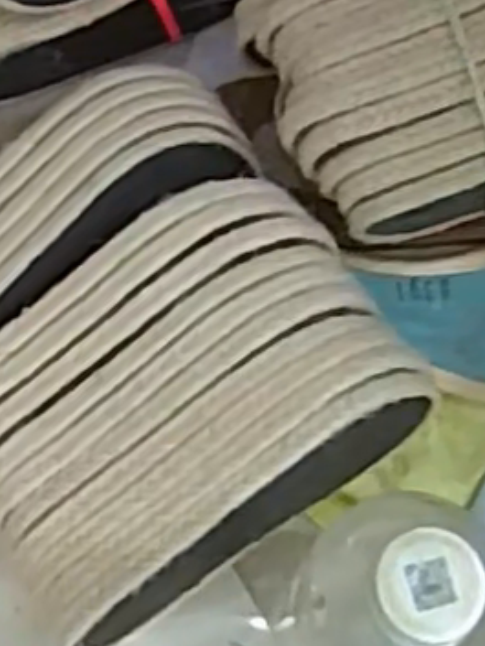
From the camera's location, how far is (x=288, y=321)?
43.2 centimetres

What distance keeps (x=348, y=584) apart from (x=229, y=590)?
62mm

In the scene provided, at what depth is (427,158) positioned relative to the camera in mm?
434

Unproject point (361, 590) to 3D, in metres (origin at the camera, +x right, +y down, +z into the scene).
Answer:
(0.044, 0.098, 0.440)

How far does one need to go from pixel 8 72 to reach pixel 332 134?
16.0 centimetres

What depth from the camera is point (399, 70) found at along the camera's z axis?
42.6 cm

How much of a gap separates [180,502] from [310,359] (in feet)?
0.227

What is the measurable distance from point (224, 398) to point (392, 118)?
122 mm

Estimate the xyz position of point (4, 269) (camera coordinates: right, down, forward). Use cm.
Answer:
(-9.5, -2.1, 46.4)

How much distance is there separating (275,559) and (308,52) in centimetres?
20.7

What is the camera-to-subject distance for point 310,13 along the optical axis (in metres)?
0.444

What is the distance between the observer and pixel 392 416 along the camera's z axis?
0.472 metres

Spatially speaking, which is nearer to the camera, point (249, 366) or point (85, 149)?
point (249, 366)

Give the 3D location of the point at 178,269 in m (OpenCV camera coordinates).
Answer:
(-0.024, -0.020, 0.440)

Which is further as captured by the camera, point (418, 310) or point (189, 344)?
point (418, 310)

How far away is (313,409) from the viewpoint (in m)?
0.419

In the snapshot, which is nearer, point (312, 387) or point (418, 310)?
point (312, 387)

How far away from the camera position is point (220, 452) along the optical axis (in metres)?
0.423

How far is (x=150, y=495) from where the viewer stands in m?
0.426

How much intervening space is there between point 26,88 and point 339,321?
0.679 feet

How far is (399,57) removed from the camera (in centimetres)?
42.6
